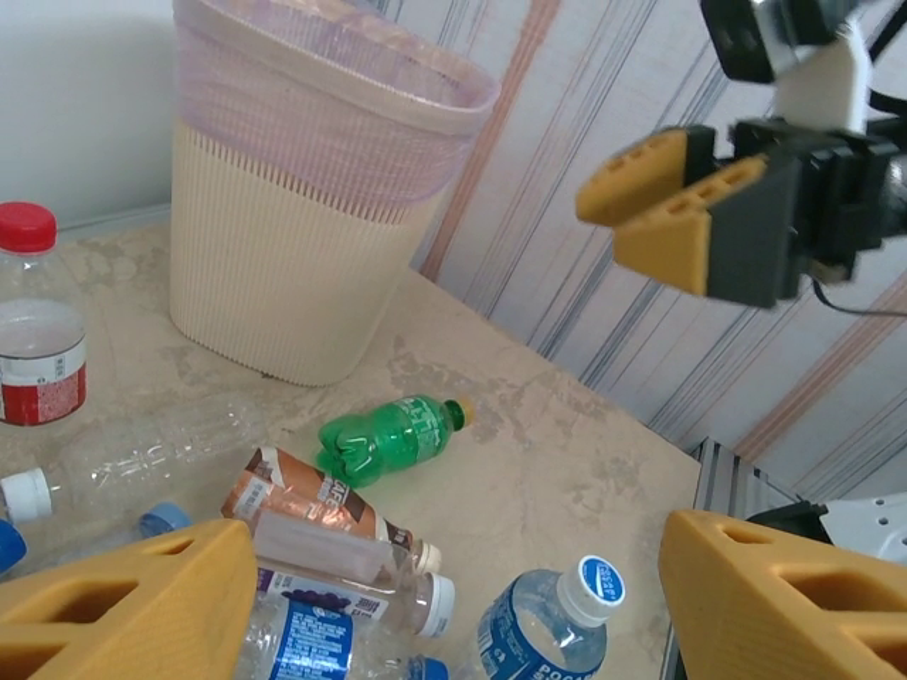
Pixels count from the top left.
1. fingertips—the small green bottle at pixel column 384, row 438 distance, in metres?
About 0.376 m from the small green bottle at pixel column 384, row 438.
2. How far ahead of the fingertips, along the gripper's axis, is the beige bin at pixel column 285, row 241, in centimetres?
36.7 cm along the approach axis.
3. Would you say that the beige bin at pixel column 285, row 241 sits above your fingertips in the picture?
Yes.
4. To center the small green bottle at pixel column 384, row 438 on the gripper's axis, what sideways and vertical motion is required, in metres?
To center the small green bottle at pixel column 384, row 438 on the tool axis, the gripper moves 0.056 m left and 0.208 m down.
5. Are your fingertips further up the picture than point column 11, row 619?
Yes.
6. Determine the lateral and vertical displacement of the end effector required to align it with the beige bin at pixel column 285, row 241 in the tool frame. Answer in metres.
To center the beige bin at pixel column 285, row 241 on the tool axis, the gripper moves 0.136 m left and 0.056 m down.
